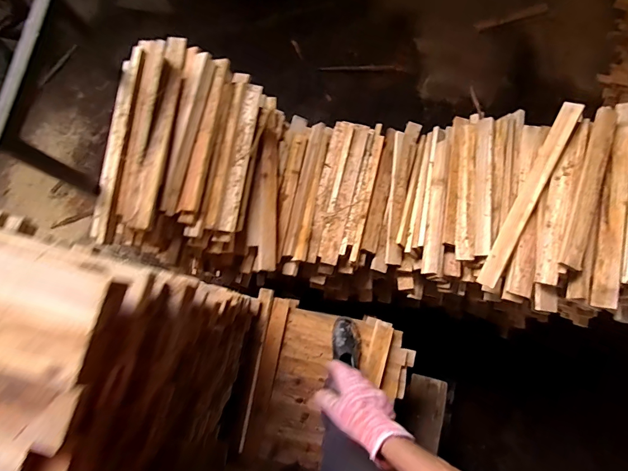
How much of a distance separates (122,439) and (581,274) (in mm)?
1058

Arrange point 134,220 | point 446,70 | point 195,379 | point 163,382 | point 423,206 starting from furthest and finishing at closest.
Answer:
point 446,70, point 423,206, point 134,220, point 195,379, point 163,382

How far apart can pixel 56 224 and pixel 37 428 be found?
219.9cm

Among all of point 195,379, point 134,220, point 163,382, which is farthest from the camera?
point 134,220

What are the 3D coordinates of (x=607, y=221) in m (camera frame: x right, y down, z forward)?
(0.791, -0.038, 0.980)

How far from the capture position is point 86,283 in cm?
35.3

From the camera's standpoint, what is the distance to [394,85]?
2322 mm

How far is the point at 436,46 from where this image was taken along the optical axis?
2302 mm

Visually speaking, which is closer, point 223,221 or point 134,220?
point 134,220

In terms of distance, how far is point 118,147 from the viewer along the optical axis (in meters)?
1.05

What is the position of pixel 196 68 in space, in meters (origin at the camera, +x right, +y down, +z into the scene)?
(-0.358, -0.514, 1.150)

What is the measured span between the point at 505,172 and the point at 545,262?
331 millimetres

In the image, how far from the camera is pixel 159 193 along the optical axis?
106.7cm

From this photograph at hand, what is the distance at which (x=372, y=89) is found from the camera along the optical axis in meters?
2.35

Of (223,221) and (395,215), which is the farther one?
(395,215)

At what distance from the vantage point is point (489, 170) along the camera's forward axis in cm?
119.2

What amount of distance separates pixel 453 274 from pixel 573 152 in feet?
1.59

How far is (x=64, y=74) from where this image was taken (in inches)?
86.54

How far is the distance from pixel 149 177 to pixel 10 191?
1702mm

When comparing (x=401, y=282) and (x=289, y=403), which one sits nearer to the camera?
(x=289, y=403)

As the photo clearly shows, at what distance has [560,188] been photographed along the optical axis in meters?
1.03

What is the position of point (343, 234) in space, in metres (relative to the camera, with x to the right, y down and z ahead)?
(0.102, -0.005, 1.263)

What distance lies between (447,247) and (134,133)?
992 millimetres
